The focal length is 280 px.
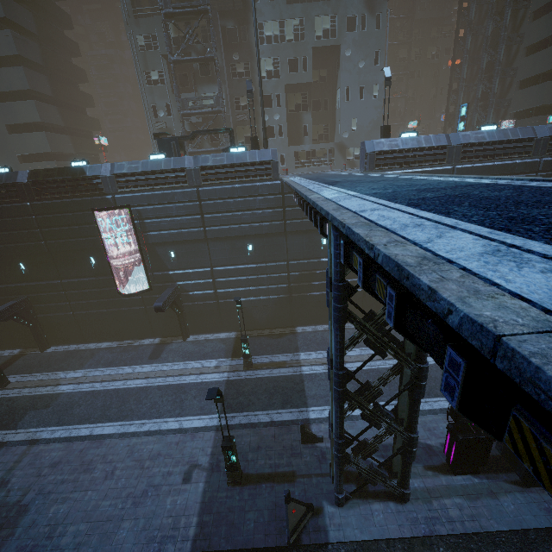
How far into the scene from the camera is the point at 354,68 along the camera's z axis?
29.0 m

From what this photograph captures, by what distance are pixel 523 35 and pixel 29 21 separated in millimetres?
52922

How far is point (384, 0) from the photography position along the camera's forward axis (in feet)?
88.6

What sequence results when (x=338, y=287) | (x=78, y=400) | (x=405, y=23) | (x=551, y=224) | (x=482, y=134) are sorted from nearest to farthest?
1. (x=551, y=224)
2. (x=338, y=287)
3. (x=78, y=400)
4. (x=482, y=134)
5. (x=405, y=23)

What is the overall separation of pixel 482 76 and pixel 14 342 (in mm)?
56361

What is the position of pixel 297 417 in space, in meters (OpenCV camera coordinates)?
(1.20, 7.77, 15.11)

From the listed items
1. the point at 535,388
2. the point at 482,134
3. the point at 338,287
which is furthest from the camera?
the point at 482,134

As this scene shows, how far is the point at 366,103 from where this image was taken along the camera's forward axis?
30141 mm

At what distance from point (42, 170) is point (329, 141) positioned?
2990 cm

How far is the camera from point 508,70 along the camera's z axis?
30.5m

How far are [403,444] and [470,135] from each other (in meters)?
20.5

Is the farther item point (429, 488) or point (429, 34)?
point (429, 34)

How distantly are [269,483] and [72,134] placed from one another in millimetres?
45945

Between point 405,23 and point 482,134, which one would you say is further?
point 405,23

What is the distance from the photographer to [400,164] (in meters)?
19.7

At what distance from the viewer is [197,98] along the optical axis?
27.5 meters

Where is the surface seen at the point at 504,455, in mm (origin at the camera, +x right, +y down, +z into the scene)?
(10086, 7921, 12156)

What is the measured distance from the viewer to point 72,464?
13.6 metres

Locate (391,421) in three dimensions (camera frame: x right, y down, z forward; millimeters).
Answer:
(3940, 4974, 9445)

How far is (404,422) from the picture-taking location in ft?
32.8

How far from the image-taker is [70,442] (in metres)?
14.8

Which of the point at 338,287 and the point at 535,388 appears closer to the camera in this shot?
the point at 535,388

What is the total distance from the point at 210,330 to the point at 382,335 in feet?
59.5
